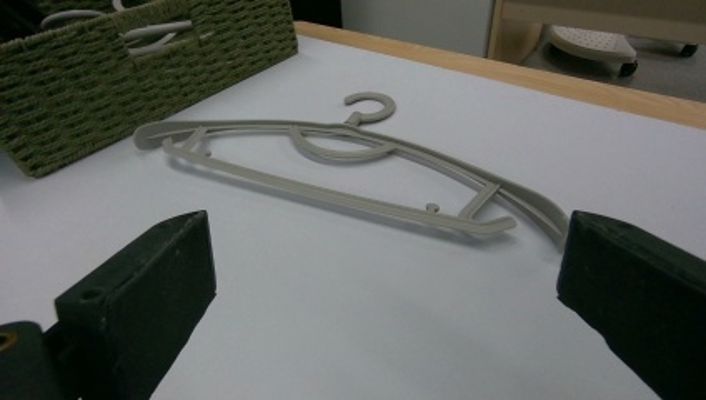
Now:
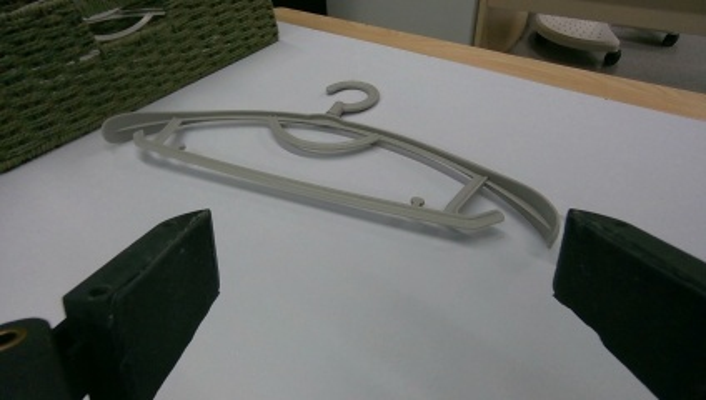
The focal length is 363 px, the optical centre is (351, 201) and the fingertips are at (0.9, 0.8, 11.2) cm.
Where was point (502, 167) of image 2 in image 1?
[514, 175]
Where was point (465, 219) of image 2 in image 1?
[478, 224]
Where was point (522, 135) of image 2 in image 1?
[534, 145]
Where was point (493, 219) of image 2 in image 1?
[506, 225]
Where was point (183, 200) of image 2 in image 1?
[208, 204]
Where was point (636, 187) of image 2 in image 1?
[646, 195]
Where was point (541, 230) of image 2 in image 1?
[552, 236]
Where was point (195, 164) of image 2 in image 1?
[220, 170]
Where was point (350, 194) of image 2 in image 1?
[367, 199]
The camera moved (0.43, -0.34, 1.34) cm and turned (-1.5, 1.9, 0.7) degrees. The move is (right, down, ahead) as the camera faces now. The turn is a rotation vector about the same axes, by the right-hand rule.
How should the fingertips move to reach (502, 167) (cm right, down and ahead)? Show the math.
In image 1: (514, 175)
Lens distortion: small
With the camera's turn undone = (514, 175) rotated by (1.5, -1.9, -0.7) degrees = (500, 164)
Disparity in y = 164 - 167 = -3 px, too small to triangulate
Depth ≈ 30.0 cm
Right of the camera = (x - centre x) × depth / focal length = (502 - 351) × 30.0 / 363 = 12.5 cm
Down from the camera = (y - centre y) × depth / focal length = (167 - 201) × 30.0 / 363 = -2.8 cm
From the fingertips = (right, down, depth) - fingertips = (12.5, -2.8, 30.0) - (0.9, 0.8, 11.2) = (11.6, -3.6, 18.8) cm
Is that point where the fingertips would close? no
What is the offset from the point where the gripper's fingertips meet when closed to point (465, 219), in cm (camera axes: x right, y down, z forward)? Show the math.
In image 1: (478, 224)
Lens distortion: small
With the camera's turn undone = (478, 224) rotated by (1.5, -1.9, -0.7) degrees = (465, 213)
Disparity in y = 213 - 219 = -6 px, too small to triangulate
Depth ≈ 24.7 cm
Right of the camera = (x - centre x) × depth / focal length = (465 - 351) × 24.7 / 363 = 7.8 cm
Down from the camera = (y - centre y) × depth / focal length = (219 - 201) × 24.7 / 363 = 1.2 cm
From the fingertips = (right, down, depth) - fingertips = (7.8, 1.2, 24.7) - (0.9, 0.8, 11.2) = (6.9, 0.4, 13.5) cm
Is that point where the fingertips would close? no
